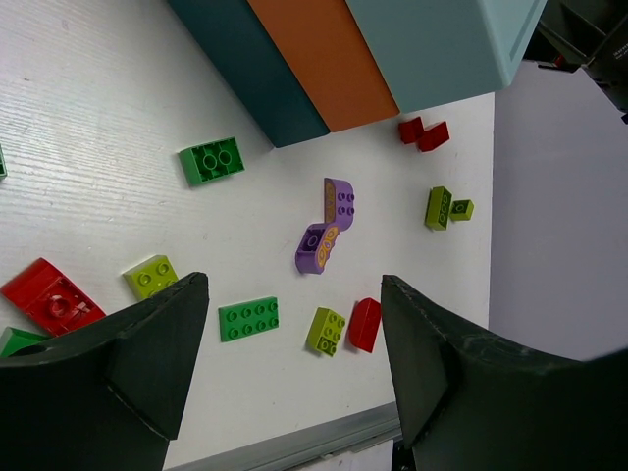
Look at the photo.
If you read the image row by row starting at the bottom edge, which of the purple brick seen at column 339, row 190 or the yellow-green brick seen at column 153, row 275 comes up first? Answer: the yellow-green brick
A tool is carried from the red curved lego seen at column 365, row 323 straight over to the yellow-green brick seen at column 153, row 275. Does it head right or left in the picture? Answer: left
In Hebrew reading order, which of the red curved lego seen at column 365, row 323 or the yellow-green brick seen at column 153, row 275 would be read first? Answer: the red curved lego
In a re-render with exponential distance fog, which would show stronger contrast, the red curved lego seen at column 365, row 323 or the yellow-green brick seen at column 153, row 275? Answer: the yellow-green brick
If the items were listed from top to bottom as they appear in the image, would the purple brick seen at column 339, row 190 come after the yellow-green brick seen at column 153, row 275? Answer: no
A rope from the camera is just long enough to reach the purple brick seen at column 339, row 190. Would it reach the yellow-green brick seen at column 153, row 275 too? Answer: yes
